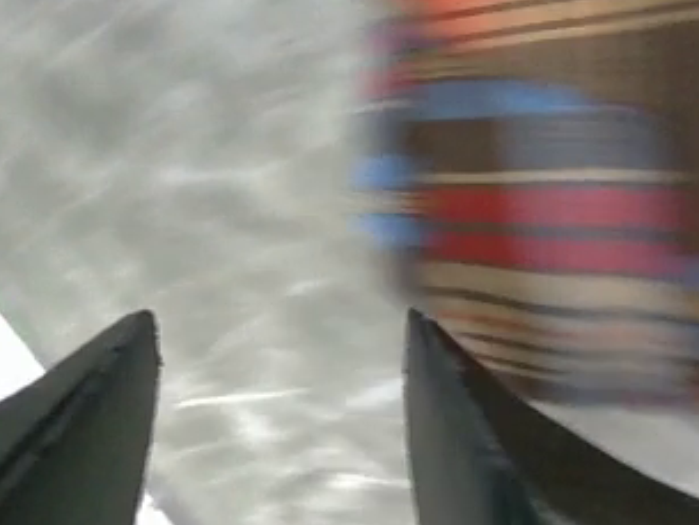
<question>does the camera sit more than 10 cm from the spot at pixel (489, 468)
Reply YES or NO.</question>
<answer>NO</answer>
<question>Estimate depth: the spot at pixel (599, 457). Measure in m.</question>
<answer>~0.090 m</answer>
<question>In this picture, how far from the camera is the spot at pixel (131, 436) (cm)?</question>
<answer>~13.0 cm</answer>
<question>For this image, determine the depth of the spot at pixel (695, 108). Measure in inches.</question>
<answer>~6.0 in</answer>
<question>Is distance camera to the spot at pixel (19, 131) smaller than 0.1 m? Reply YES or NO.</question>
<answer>NO</answer>
